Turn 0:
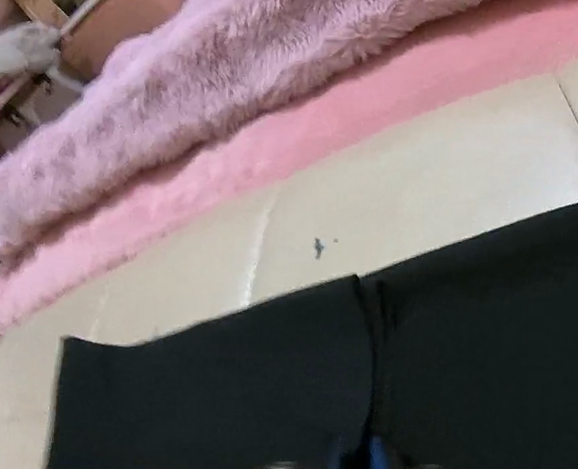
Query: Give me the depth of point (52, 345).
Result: 45.7cm
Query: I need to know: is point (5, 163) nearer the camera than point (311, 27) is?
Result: no
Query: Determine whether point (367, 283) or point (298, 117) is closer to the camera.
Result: point (367, 283)
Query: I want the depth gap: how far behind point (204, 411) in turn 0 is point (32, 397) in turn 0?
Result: 21.5cm
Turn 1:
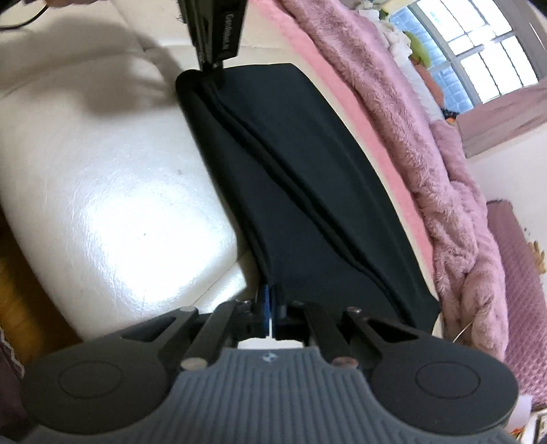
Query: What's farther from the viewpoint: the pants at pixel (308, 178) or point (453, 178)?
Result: point (453, 178)
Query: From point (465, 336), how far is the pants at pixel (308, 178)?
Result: 58.3cm
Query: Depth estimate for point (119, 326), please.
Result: 10.8cm
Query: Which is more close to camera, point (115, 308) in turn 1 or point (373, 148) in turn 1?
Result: point (115, 308) in turn 1
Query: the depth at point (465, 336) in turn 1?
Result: 44.8cm
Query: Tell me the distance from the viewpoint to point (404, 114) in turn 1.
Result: 45.7cm
